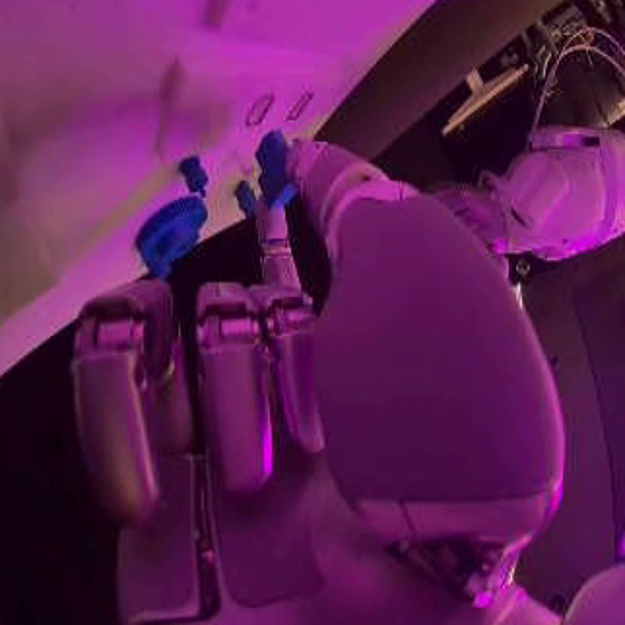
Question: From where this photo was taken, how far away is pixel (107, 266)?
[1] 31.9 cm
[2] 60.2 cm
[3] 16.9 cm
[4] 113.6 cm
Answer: [3]

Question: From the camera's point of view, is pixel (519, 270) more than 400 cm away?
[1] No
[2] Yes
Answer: [1]

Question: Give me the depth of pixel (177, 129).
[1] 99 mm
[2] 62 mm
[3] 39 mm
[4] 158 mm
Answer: [1]

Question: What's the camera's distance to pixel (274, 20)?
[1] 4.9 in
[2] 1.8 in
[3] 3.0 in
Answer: [3]

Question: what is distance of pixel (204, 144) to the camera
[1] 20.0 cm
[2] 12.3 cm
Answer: [2]

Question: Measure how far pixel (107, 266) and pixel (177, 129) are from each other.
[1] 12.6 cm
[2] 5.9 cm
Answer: [1]

